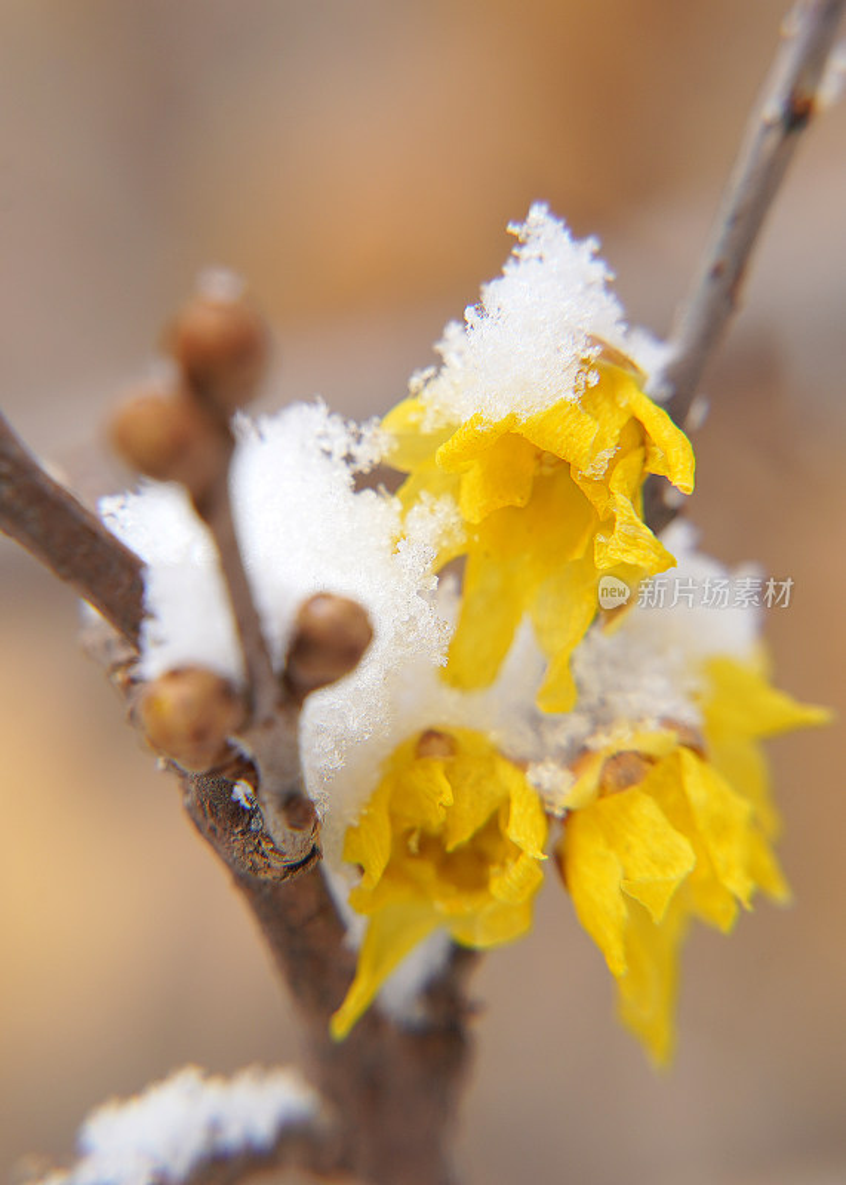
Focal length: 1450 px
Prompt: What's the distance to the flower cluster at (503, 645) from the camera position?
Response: ~9.5 centimeters

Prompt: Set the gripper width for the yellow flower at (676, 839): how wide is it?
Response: ~1.5 centimeters

